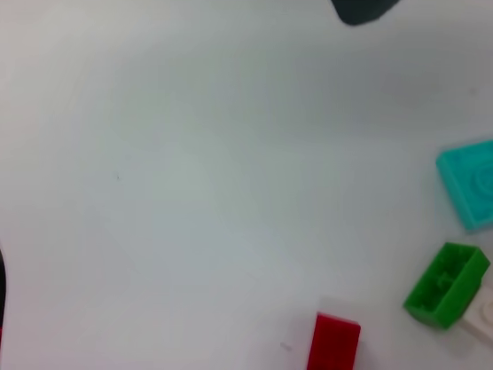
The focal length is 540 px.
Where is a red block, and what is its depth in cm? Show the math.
Position in the image: (333, 342)
Edge pixels: (311, 340), (356, 349)
Size in pixels = sqrt((356 - 311)**2 + (349 - 340)**2) = 46 px
Physical size ~ 1.6 cm
Distance = focal length * physical size / size in pixels = 540 * 1.6 / 46 = 18.8 cm
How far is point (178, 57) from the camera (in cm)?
25.9
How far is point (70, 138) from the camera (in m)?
0.244
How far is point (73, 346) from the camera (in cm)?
20.7
